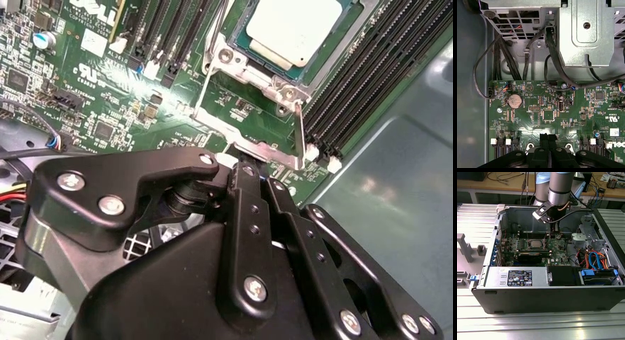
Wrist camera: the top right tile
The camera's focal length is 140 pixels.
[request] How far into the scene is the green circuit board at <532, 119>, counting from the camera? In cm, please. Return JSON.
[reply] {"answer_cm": 20.3}
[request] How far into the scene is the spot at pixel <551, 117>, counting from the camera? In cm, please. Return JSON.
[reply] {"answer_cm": 20.2}
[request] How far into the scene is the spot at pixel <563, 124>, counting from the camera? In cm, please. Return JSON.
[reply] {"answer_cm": 20.2}
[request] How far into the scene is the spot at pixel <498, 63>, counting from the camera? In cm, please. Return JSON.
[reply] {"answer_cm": 22.0}
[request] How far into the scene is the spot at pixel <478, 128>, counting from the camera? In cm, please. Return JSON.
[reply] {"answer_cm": 17.9}
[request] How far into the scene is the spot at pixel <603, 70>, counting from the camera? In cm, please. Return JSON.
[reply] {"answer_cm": 21.6}
